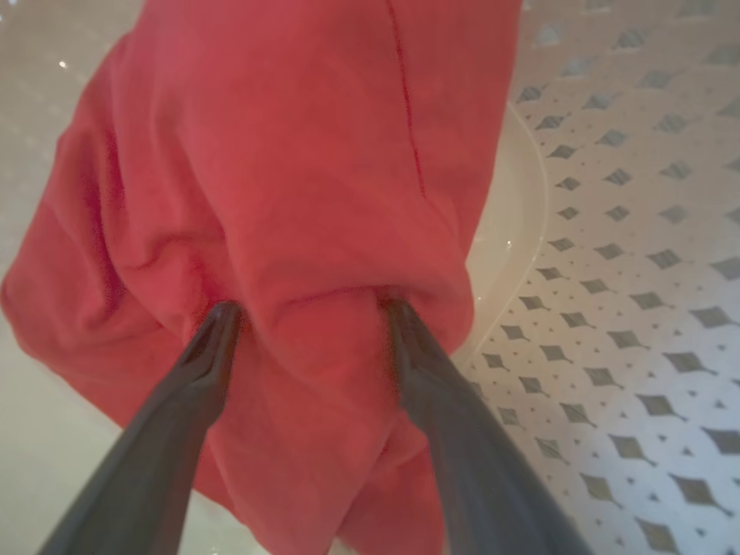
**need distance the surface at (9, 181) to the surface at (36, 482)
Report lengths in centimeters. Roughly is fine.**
11 cm

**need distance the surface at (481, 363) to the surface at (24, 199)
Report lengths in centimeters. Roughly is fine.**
16 cm

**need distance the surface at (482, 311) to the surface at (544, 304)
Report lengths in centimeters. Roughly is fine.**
2 cm

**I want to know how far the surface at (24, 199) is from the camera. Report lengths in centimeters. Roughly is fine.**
10 cm

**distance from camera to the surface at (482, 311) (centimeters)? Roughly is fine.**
15 cm

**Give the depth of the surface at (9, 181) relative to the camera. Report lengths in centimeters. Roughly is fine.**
10 cm

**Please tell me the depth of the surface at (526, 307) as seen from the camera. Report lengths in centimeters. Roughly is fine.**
13 cm

